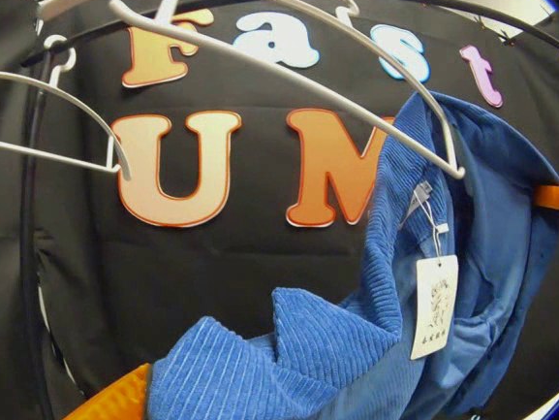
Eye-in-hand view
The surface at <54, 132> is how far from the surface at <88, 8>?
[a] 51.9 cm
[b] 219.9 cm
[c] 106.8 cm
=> [a] 51.9 cm
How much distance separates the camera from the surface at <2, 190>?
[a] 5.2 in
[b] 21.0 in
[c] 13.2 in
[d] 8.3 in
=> [b] 21.0 in
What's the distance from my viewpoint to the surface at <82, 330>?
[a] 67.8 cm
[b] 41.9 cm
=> [a] 67.8 cm
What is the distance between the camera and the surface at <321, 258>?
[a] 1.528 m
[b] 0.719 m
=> [b] 0.719 m
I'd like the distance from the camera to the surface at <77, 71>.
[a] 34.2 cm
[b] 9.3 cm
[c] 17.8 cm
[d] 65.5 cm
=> [d] 65.5 cm
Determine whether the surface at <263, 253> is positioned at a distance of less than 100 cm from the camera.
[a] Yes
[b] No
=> [a] Yes
